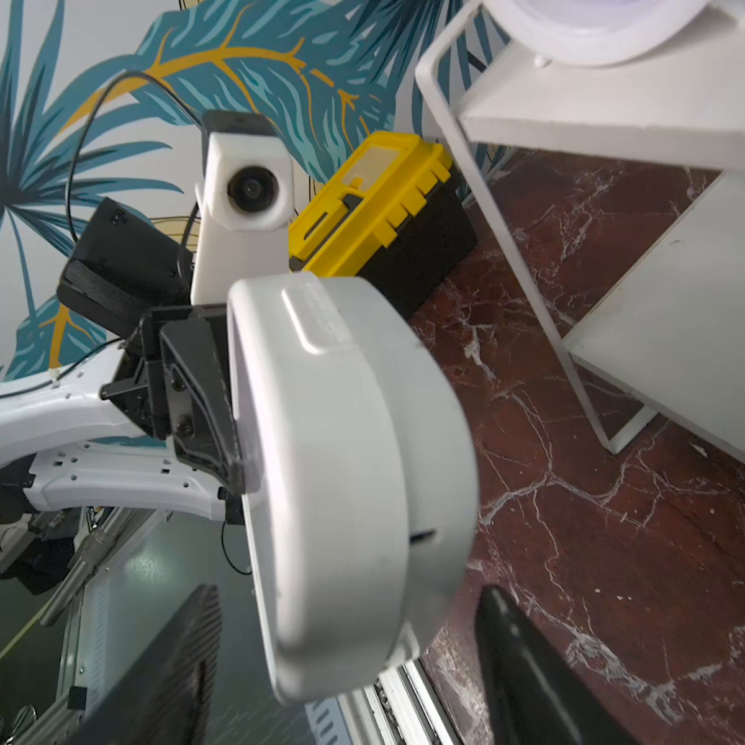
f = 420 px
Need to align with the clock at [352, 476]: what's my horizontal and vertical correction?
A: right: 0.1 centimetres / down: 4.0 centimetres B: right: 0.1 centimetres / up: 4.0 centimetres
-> B: right: 0.1 centimetres / up: 4.0 centimetres
